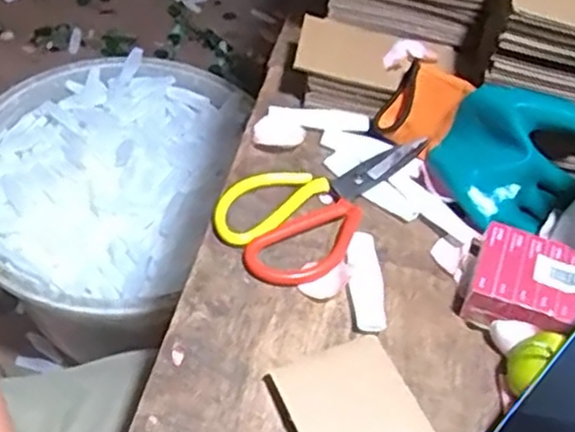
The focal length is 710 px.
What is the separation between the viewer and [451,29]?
685 mm

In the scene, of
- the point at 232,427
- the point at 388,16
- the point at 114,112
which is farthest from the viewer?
the point at 114,112

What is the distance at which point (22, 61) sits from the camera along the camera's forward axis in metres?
1.977

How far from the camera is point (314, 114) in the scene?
0.653 m

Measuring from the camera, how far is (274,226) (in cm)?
57.5

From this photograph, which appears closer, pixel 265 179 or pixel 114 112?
pixel 265 179

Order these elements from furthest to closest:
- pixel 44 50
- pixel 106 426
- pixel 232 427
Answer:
pixel 44 50 > pixel 106 426 > pixel 232 427

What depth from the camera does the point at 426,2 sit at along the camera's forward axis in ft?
2.214

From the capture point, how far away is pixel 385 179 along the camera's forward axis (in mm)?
617

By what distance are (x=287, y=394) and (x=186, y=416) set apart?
68mm

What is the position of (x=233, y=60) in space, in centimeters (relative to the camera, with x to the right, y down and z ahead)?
(-15.0, -42.5, 198.1)

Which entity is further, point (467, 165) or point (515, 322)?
point (467, 165)

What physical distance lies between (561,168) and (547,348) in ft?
0.659

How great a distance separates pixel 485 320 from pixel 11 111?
103.4 centimetres

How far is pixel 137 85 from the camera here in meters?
1.360

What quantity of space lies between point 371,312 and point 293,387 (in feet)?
0.295

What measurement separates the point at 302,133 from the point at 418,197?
0.119 metres

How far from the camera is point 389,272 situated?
56.1 cm

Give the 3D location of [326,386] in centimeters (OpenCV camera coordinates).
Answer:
(2.5, 11.4, 47.1)

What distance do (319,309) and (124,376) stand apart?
0.166 meters

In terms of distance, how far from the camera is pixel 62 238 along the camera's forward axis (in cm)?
107.8

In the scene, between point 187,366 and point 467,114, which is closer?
point 187,366

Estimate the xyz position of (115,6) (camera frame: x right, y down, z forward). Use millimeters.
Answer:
(-517, -624, 2153)
